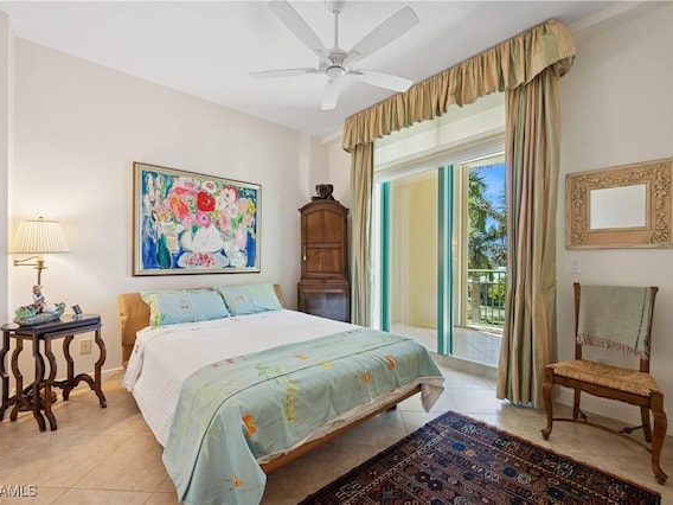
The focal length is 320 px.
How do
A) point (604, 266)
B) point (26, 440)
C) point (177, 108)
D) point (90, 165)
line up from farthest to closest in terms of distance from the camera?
1. point (177, 108)
2. point (90, 165)
3. point (604, 266)
4. point (26, 440)

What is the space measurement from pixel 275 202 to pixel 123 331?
2.24 metres

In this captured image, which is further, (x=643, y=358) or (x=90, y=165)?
(x=90, y=165)

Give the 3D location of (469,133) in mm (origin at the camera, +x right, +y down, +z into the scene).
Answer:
(1338, -1197, 3204)

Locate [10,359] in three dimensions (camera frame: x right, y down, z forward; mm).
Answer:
(-2554, 838, 2464)

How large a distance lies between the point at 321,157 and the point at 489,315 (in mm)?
3089

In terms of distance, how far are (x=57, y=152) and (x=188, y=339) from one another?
79.4 inches

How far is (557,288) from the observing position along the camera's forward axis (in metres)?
2.59

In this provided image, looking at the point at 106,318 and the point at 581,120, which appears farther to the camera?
the point at 106,318

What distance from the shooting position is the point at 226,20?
2351 millimetres

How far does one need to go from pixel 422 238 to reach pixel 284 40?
2.64 m

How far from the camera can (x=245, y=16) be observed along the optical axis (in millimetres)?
2303

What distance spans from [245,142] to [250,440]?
3419mm

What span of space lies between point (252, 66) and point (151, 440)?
309 centimetres

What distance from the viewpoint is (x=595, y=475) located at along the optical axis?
1735 millimetres

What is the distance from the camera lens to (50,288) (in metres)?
2.68

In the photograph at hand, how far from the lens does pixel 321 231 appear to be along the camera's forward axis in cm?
412

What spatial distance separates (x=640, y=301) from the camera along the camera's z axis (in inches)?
82.5

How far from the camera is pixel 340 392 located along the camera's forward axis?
1792 mm

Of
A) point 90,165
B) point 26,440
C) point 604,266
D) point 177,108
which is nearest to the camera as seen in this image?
point 26,440

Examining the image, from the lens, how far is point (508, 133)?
2601 millimetres

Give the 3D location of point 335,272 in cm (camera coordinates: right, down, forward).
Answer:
(-1, 25, 411)
